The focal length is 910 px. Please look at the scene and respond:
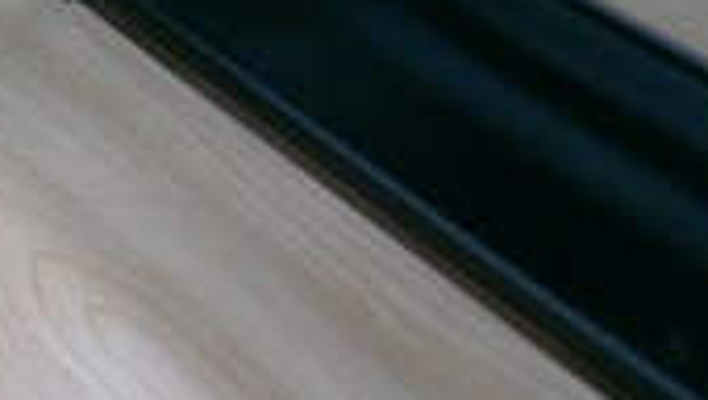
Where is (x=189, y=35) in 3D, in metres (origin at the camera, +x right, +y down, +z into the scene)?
(-0.064, -0.063, 0.361)

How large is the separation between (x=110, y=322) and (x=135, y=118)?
107 millimetres

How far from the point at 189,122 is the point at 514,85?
5.99 inches

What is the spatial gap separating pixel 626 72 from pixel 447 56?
101 mm

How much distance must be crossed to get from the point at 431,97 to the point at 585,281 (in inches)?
4.42

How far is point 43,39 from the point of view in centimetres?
35.4

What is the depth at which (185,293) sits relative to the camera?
260 mm

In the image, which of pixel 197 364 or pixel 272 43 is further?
pixel 272 43

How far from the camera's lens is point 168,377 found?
0.23 m

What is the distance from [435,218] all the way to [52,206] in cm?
12.3

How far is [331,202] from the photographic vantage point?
31.9 centimetres

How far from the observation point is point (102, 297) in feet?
0.81

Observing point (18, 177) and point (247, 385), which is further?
point (18, 177)

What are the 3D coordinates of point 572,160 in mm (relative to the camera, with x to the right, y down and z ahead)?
(87, -15, 369)

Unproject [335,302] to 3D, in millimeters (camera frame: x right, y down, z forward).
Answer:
(-6, 32, 276)

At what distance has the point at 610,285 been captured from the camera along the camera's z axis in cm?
30.2

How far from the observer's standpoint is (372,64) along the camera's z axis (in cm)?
38.8

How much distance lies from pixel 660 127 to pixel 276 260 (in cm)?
21.5

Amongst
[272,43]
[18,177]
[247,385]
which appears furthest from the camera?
[272,43]

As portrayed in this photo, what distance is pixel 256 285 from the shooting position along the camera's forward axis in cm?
27.1

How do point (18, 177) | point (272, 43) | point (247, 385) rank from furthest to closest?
point (272, 43) > point (18, 177) > point (247, 385)

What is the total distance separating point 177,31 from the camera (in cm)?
36.3
